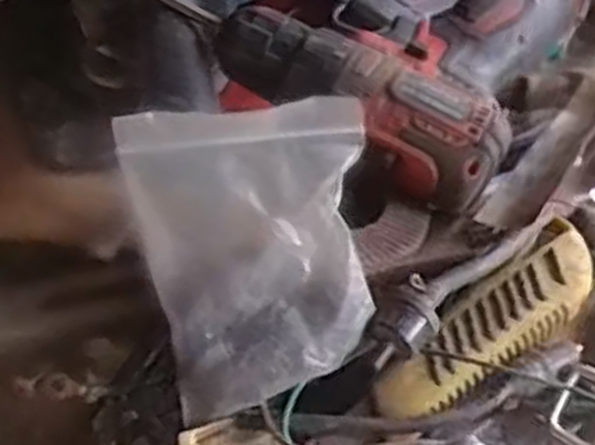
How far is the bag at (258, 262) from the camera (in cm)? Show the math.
Endpoints: (201, 111), (201, 424)
Actual size ≈ 12.3 cm
Apparent size = 424 − 111 = 313 px
Focal length ≈ 870 px
Distance from the camera = focal length × actual size ÷ apparent size = 870 × 12.3 ÷ 313 = 34.2 cm
